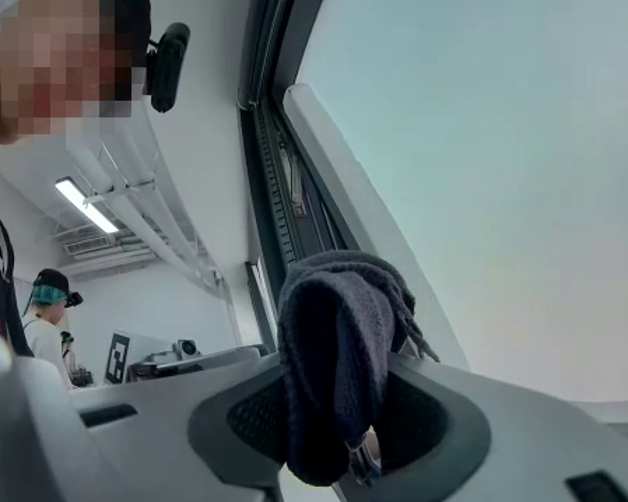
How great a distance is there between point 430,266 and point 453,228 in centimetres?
6.9

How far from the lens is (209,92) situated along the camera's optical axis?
46.4 cm

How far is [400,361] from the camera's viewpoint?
0.265ft

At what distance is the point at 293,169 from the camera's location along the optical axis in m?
0.39

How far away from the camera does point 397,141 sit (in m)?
0.24

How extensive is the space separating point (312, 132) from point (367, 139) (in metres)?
0.16

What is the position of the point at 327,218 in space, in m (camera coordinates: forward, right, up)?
(0.413, 0.027, 0.064)

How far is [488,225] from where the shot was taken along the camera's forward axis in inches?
6.83

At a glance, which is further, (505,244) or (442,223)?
(442,223)

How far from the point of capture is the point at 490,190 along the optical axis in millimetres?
161

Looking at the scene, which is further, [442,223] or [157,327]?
[157,327]

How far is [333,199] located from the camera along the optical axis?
0.37 m

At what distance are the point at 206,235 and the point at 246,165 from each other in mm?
1025

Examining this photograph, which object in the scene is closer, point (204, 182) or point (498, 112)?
point (498, 112)

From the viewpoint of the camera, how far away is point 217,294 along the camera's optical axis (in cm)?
347.9

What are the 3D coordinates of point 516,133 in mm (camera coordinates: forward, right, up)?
(119, 173, 106)

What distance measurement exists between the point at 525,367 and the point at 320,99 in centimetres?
53.2

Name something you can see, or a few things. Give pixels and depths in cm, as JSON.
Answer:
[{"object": "cloth", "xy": [334, 347], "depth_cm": 8.2}]
